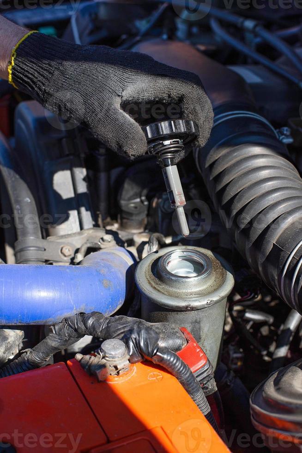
Determine whether the metal dipstick rod is wider than 2 cm.
Yes.
Please give distance of the black rubber hose seen at 186,381 from the power steering reservoir seen at 187,292.
7.5 cm.
What's the biggest dimension of the metal dipstick rod?
10.0 cm.
width of the power steering reservoir?
8.0 cm.
